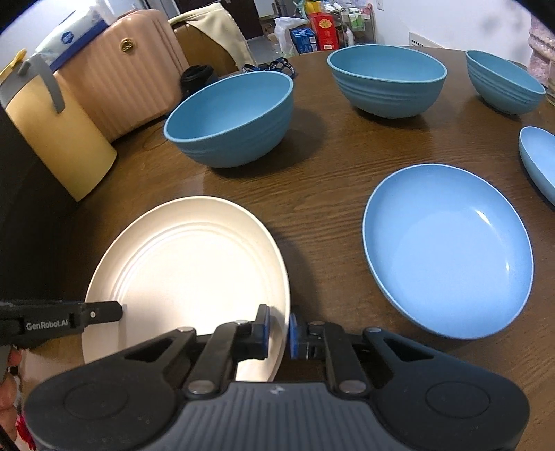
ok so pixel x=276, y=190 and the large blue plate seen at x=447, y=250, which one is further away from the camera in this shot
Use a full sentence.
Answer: Seen from the camera, of pixel x=276, y=190 and the large blue plate seen at x=447, y=250 the further one is pixel x=276, y=190.
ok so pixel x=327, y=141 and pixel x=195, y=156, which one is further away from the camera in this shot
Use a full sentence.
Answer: Seen from the camera, of pixel x=327, y=141 and pixel x=195, y=156 the further one is pixel x=327, y=141.
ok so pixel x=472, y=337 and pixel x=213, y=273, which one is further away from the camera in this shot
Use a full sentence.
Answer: Seen from the camera, of pixel x=472, y=337 and pixel x=213, y=273 the further one is pixel x=213, y=273.
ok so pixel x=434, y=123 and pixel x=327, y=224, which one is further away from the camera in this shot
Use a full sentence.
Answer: Seen from the camera, of pixel x=434, y=123 and pixel x=327, y=224 the further one is pixel x=434, y=123.
